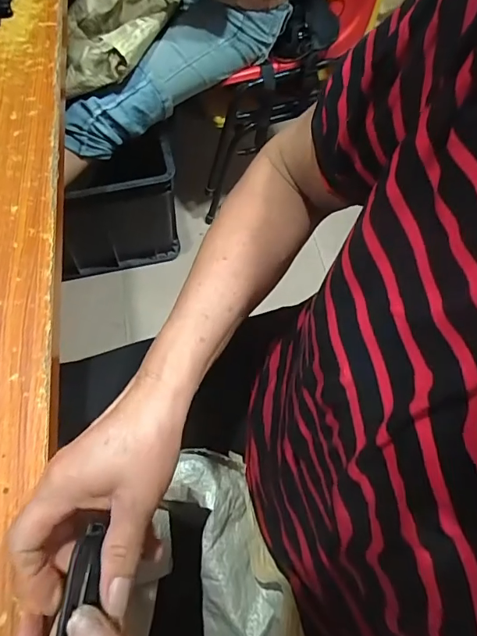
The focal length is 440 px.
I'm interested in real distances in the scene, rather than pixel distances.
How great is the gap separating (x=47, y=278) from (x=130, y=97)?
0.469 meters

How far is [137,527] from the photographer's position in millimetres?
274

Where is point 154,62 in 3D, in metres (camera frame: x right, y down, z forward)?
(-0.146, -0.446, 0.711)

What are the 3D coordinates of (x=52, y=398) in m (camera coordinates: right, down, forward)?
(-0.156, 0.065, 0.370)

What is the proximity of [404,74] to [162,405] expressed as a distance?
0.233m

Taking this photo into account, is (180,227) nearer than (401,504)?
No

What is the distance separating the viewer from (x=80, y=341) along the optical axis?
999mm

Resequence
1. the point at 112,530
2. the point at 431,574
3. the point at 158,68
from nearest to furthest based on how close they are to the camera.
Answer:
the point at 431,574, the point at 112,530, the point at 158,68

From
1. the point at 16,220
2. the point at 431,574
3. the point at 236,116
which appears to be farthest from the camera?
the point at 236,116

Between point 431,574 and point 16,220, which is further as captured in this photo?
point 16,220

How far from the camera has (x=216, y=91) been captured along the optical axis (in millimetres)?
825

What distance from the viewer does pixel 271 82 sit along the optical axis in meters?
0.808

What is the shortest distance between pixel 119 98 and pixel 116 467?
659 mm

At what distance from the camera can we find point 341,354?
275 millimetres

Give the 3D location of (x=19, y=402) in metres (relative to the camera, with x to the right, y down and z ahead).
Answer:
(-0.179, 0.067, 0.359)

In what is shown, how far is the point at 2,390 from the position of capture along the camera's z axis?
1.186 feet

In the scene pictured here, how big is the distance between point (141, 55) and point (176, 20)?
11.8 centimetres

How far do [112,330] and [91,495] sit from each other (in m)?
0.797

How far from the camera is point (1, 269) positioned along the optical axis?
404 millimetres

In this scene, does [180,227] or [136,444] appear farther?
[180,227]

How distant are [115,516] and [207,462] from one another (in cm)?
16.8

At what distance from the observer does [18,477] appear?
0.340 metres

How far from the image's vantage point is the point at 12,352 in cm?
37.3
